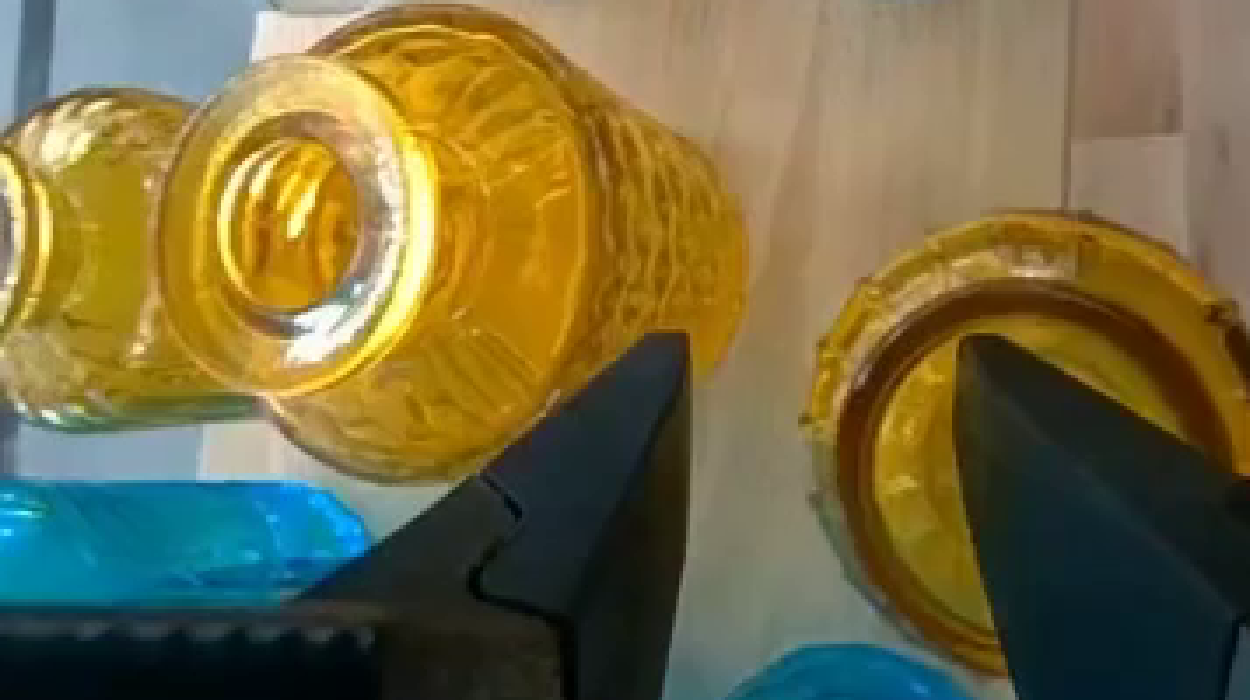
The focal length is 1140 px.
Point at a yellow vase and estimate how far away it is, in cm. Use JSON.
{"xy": [15, 295], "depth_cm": 16.9}
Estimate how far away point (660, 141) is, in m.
0.190
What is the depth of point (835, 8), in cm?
22.9
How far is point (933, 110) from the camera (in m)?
0.219
